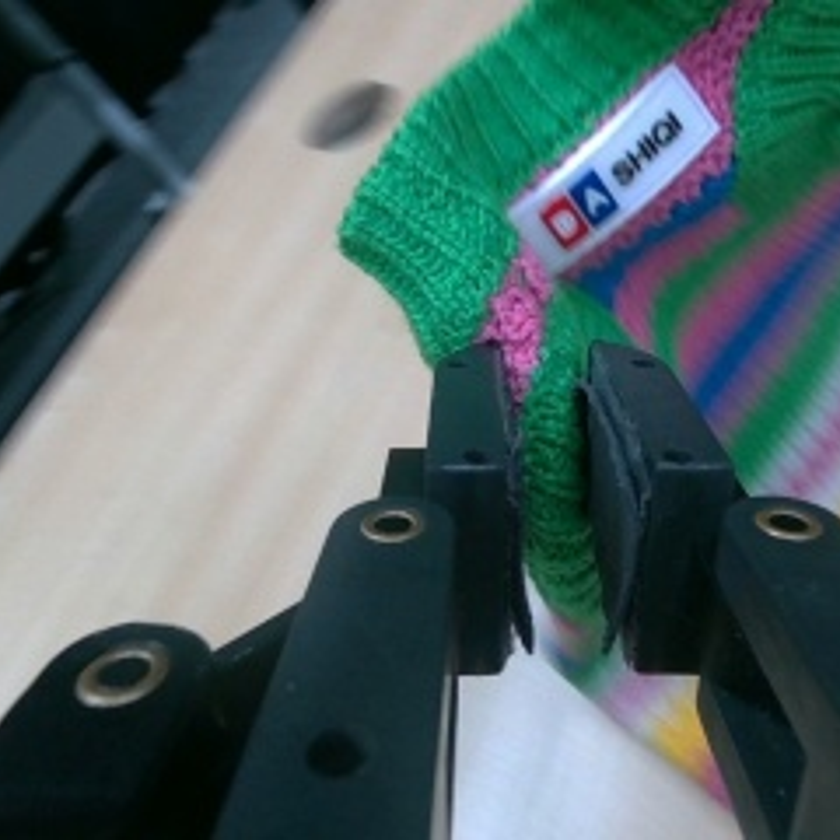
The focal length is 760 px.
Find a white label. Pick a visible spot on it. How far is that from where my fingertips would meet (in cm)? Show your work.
Where the fingertips would meet: pixel (558, 433), depth ≈ 11.2 cm
White label: pixel (631, 159), depth ≈ 12.4 cm
Ahead = object depth − fingertip depth = 12.4 − 11.2 = 1.2 cm
Right of the fingertips ≈ 1.3 cm
Down from the fingertips ≈ -4.5 cm
Straight-line distance = √(ahead² + right² + down²) = √(1.2² + 1.3² + (-4.5)²) = 4.8 cm
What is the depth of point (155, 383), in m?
0.321
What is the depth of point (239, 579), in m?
0.248
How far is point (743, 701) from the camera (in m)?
0.074
